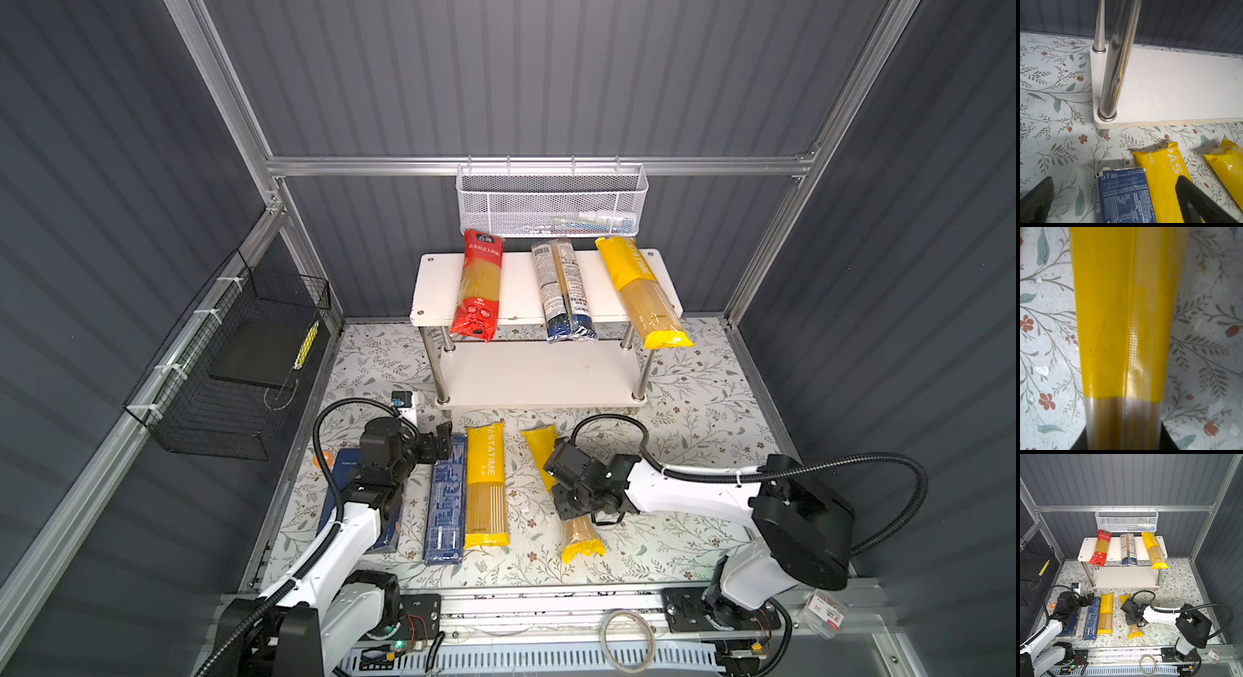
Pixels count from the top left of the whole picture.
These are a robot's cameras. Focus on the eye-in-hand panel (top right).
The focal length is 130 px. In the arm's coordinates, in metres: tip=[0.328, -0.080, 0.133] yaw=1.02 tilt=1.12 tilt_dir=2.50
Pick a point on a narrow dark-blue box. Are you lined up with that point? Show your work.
Narrow dark-blue box: pixel (1125, 195)
Going straight down, the gripper lands at: (1103, 194)
Error right in the picture ≈ 0.030 m
Error up in the picture ≈ -0.001 m
Picture right, in the arm's axes = (cos(yaw), sin(yaw)) = (cos(1.02), sin(1.02)) = (0.523, 0.852)
Picture up, in the arm's axes = (-sin(yaw), cos(yaw)) = (-0.852, 0.523)
Move = error right · picture right + error up · picture up = 0.030 · (0.523, 0.852) + (-0.001) · (-0.852, 0.523) = (0.017, 0.025) m
Goal = tip + move = (0.328, -0.080) + (0.017, 0.025) = (0.345, -0.055) m
Distance to move = √(0.017² + 0.025²) = 0.030 m
Lined up (within 0.02 m)? 0.030 ≥ 0.02, so no
